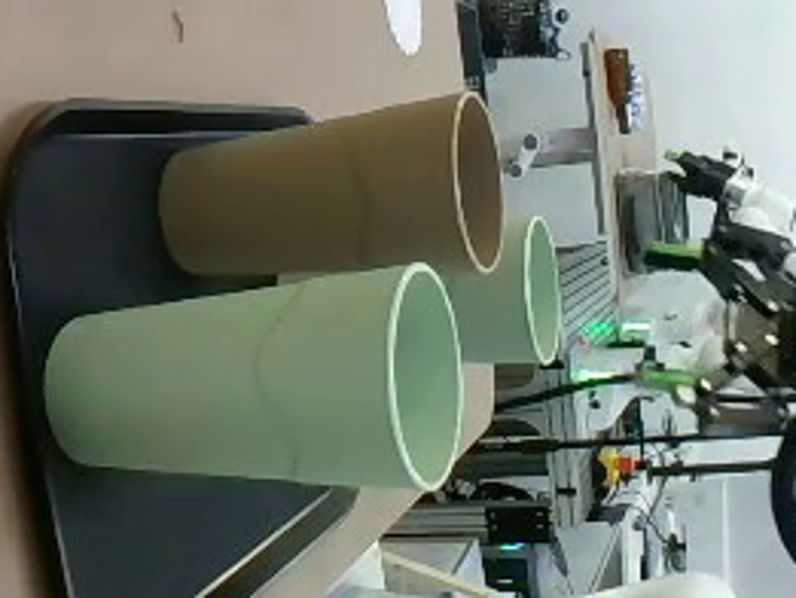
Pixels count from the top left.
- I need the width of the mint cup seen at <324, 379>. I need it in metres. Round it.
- Close to 0.07 m.
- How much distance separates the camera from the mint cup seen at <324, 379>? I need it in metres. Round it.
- It's 0.38 m away.
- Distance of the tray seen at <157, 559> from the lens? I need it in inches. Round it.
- Somewhere near 21 in.
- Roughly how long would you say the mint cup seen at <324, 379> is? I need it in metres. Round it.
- 0.17 m end to end.
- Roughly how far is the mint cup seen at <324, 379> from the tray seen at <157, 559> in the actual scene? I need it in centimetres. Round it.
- The distance is about 20 cm.
